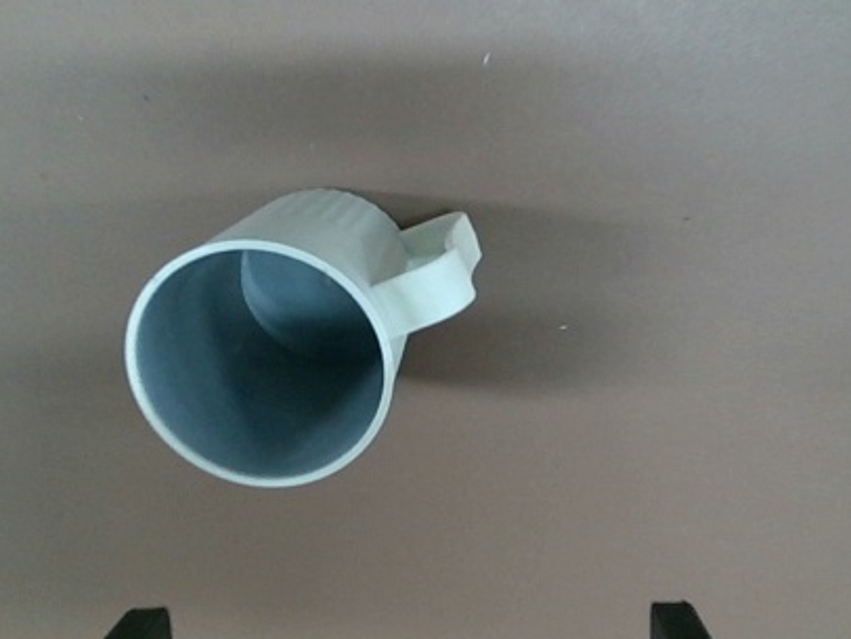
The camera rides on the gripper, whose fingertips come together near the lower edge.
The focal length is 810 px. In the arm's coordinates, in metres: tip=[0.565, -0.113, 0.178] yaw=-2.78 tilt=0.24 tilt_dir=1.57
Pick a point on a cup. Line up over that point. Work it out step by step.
Cup: pixel (296, 348)
Going straight down, the gripper lands at: (476, 314)
Error right in the picture ≈ -0.078 m
Error up in the picture ≈ -0.017 m
Picture right, in the arm's axes = (cos(yaw), sin(yaw)) = (cos(-2.78), sin(-2.78)) = (-0.935, -0.354)
Picture up, in the arm's axes = (-sin(yaw), cos(yaw)) = (0.354, -0.935)
Move = error right × picture right + error up × picture up = -0.078 × (-0.935, -0.354) + (-0.017) × (0.354, -0.935) = (0.067, 0.044) m
Goal = tip + move = (0.565, -0.113) + (0.067, 0.044) = (0.632, -0.069) m
Length of the move = √(0.067² + 0.044²) = 0.080 m
Lined up to begin with (within 0.02 m)? 0.080 ≥ 0.02, so no
